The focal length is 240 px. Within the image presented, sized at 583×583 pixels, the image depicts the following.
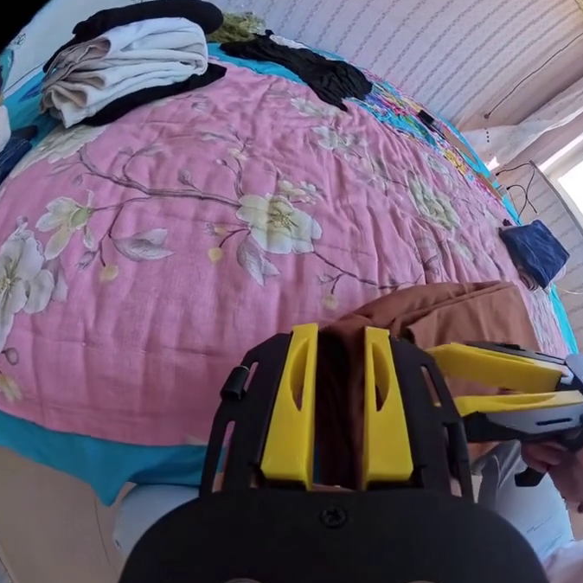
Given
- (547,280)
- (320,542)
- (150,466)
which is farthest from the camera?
(547,280)

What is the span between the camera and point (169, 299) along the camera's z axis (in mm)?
202

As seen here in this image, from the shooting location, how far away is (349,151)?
1.506ft

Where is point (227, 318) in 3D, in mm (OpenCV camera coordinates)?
(-57, 23, 212)

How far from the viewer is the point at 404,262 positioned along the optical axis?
1.113 feet

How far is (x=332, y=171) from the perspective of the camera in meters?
0.388

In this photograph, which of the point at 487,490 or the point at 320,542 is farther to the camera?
the point at 487,490

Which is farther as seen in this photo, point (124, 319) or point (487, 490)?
point (487, 490)

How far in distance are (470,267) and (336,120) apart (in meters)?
0.463

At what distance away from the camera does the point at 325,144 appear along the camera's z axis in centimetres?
42.9

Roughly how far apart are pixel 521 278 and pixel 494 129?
171.6 cm

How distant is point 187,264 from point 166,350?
8.0cm

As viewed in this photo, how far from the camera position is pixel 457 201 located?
1.857ft

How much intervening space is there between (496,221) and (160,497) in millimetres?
1109

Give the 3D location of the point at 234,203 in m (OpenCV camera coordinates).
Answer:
(-0.066, -0.099, 0.270)

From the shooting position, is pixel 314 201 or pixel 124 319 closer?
pixel 124 319

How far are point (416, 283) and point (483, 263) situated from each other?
0.279 meters

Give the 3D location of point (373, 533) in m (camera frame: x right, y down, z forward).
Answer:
(0.015, 0.052, 0.033)

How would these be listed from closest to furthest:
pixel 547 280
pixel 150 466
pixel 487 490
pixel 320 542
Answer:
1. pixel 320 542
2. pixel 150 466
3. pixel 487 490
4. pixel 547 280

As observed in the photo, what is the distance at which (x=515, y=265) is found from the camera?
22.26 inches

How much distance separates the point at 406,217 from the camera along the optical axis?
0.415 meters

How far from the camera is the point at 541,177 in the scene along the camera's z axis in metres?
1.167

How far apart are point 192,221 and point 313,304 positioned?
0.152 meters
